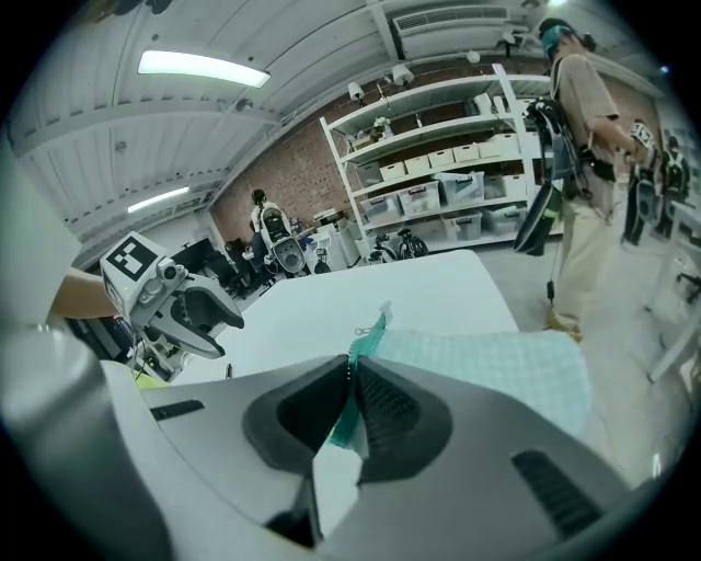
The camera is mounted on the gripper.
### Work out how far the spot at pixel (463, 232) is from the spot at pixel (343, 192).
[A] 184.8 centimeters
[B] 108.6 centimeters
A

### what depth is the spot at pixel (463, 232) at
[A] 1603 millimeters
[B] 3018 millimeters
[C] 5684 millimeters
A

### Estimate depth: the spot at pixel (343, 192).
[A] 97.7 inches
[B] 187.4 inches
A

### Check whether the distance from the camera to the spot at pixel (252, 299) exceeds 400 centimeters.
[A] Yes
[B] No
B

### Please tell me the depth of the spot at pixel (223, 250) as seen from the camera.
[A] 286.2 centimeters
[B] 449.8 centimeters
B

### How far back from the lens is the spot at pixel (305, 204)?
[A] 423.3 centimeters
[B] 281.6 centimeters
B

